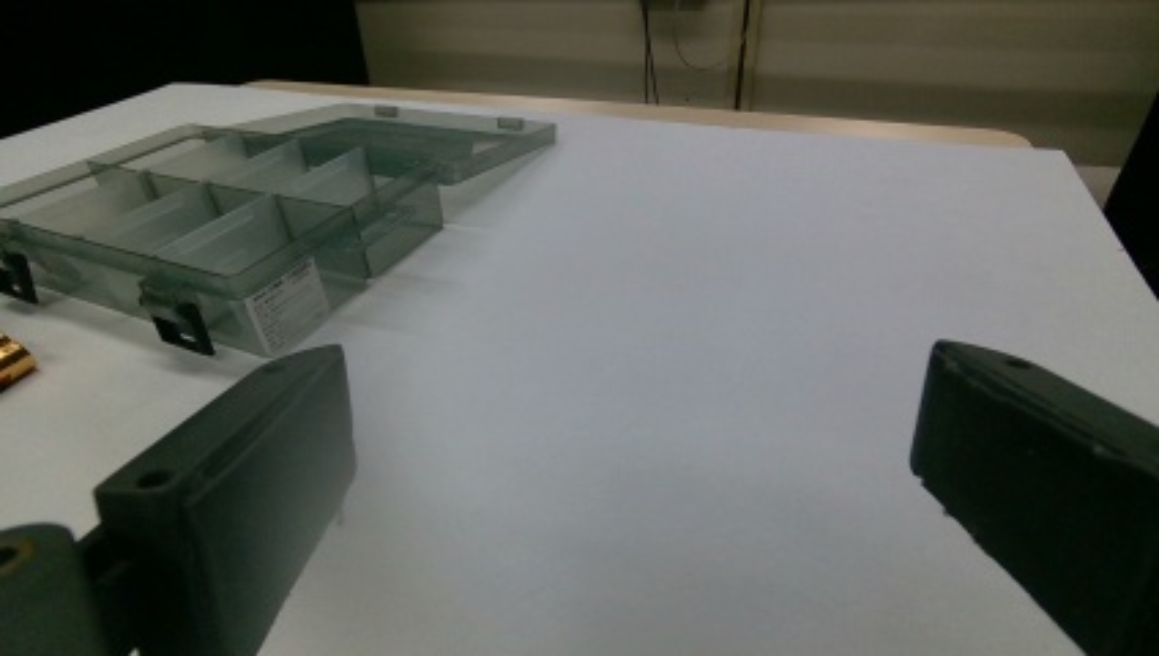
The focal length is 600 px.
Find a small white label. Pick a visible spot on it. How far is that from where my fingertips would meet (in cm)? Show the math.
Where the fingertips would meet: at (625, 362), depth ≈ 11.2 cm
Small white label: at (288, 307), depth ≈ 23.8 cm
Ahead = object depth − fingertip depth = 23.8 − 11.2 = 12.6 cm
Right of the fingertips ≈ -12.5 cm
Down from the fingertips ≈ -1.5 cm
Total distance = √(ahead² + right² + down²) = √(12.6² + (-12.5)² + (-1.5)²) = 17.8 cm
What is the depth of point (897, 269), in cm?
27.1
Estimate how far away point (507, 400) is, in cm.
21.6
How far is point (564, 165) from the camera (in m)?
0.388
